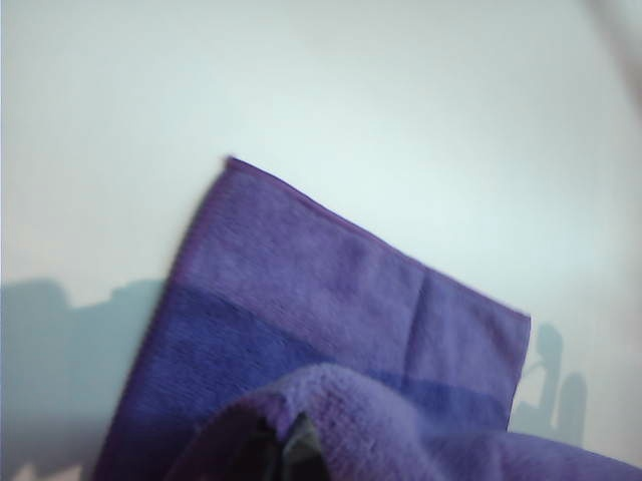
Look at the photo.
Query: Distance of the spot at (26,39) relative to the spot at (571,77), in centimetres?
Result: 45.5 cm
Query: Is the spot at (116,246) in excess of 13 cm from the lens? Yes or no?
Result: yes
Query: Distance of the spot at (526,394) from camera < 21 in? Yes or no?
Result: yes
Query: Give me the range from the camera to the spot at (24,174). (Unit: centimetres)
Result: 14.6 cm
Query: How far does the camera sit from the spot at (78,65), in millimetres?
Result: 156 mm
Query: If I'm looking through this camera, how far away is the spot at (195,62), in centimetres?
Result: 18.5 cm
